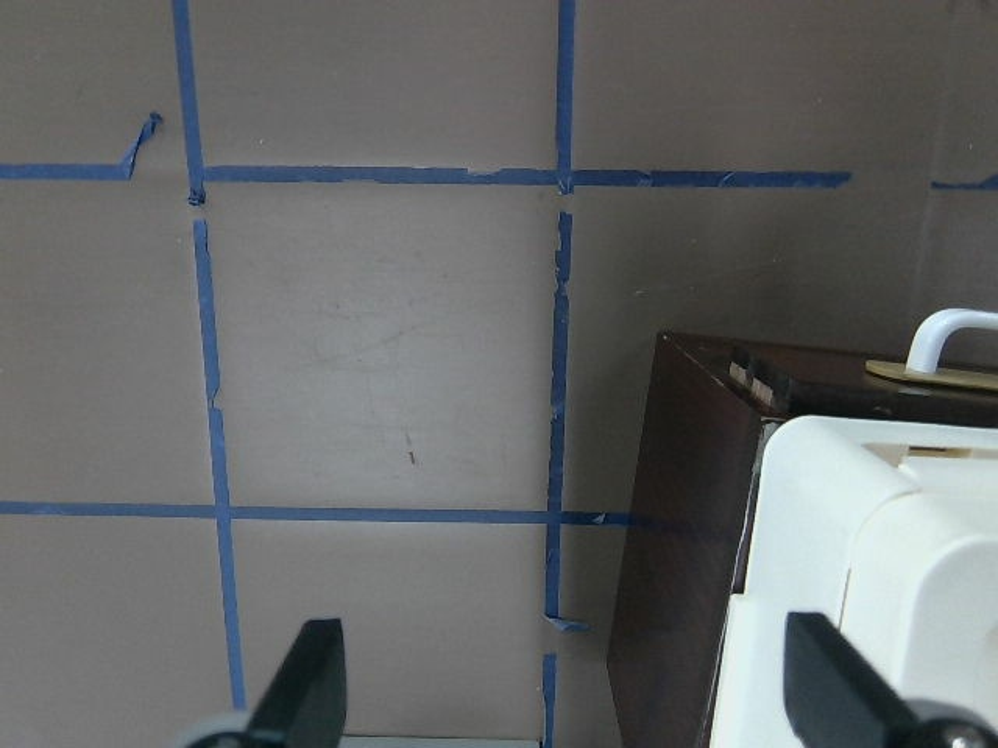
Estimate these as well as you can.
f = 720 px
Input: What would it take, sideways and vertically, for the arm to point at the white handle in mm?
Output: Right by 195 mm, then up by 62 mm.
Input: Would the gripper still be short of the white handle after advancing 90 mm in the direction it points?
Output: Yes.
